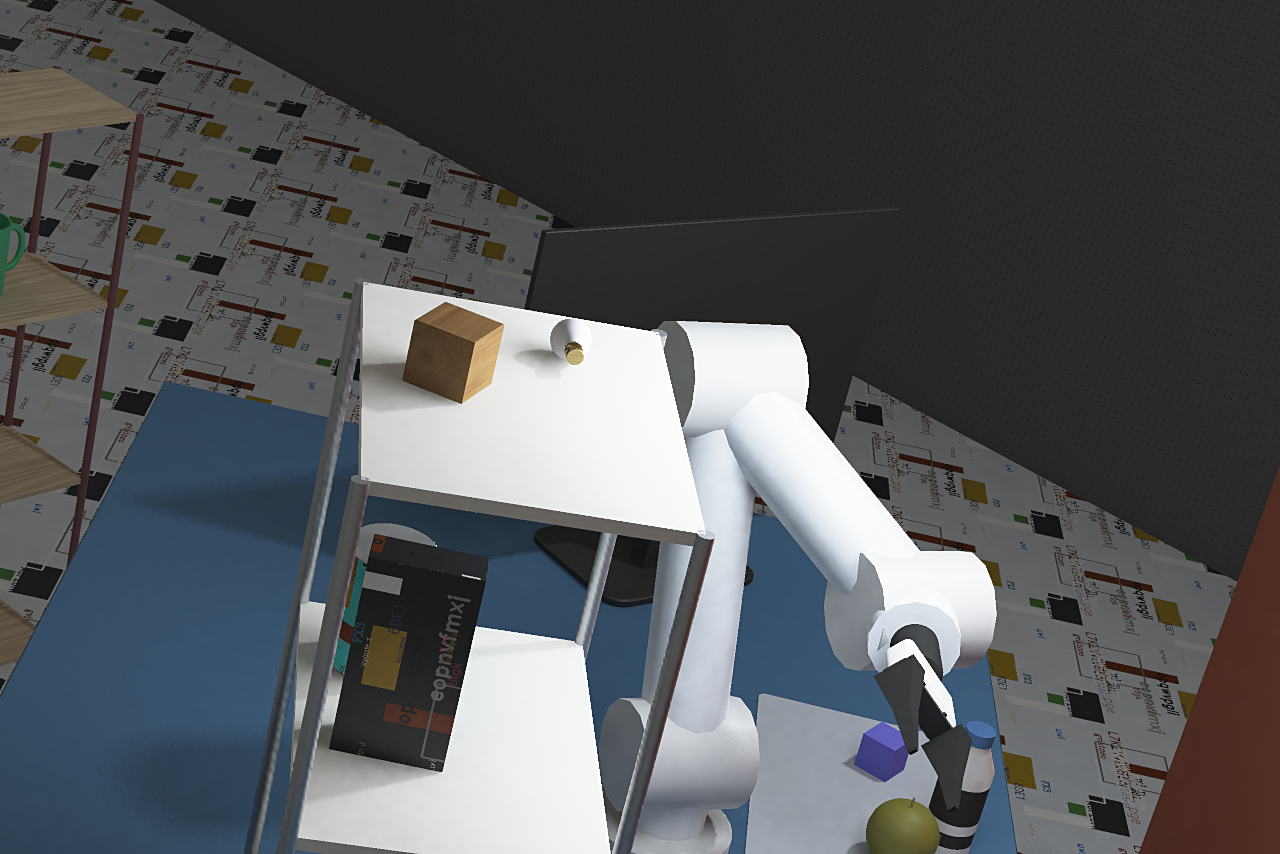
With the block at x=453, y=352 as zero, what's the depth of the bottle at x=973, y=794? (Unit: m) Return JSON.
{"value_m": 0.68}
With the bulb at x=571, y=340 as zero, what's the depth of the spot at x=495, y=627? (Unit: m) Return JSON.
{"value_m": 0.83}
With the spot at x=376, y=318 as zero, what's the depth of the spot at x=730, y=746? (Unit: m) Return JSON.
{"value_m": 0.44}
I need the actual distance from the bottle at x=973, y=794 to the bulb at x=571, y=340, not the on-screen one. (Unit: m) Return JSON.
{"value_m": 0.81}
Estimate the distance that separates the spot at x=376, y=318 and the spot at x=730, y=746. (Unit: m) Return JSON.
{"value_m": 0.64}
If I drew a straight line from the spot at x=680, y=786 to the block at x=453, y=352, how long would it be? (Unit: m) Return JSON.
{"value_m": 0.68}
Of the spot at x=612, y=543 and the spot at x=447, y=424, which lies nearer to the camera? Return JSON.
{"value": "spot at x=447, y=424"}
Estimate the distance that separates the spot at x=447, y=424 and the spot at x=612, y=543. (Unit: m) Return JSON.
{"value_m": 0.34}
